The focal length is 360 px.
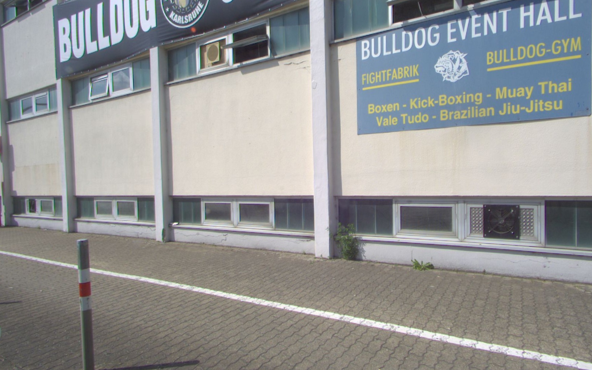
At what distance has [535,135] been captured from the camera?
14.2 ft

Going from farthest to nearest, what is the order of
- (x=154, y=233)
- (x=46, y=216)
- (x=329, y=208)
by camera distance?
(x=46, y=216), (x=154, y=233), (x=329, y=208)

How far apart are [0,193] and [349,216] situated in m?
13.2

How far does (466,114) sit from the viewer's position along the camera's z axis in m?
4.76

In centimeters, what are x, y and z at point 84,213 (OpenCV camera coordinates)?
(-607, 79, 1072)

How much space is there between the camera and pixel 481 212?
15.6 ft

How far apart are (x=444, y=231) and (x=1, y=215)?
14728 mm

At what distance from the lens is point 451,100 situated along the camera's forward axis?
15.9 ft

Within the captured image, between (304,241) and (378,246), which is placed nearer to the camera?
(378,246)

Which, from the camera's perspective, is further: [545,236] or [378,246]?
[378,246]

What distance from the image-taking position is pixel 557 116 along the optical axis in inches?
165

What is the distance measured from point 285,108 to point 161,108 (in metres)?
3.35

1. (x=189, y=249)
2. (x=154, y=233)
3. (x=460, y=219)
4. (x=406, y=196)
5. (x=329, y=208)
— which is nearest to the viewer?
(x=460, y=219)

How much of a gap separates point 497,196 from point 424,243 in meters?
1.16

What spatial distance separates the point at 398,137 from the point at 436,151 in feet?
1.98

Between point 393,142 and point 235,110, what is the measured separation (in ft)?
10.9

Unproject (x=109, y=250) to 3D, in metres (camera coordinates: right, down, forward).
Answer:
(-3.86, 1.30, 7.70)

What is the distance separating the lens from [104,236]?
9604 mm

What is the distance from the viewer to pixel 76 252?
298 inches

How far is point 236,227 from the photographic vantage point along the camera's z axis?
7304 millimetres

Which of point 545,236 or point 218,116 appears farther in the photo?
point 218,116

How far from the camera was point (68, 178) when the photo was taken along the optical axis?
10746mm

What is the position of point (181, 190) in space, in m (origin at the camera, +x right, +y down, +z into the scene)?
(-2.55, 0.12, 8.18)
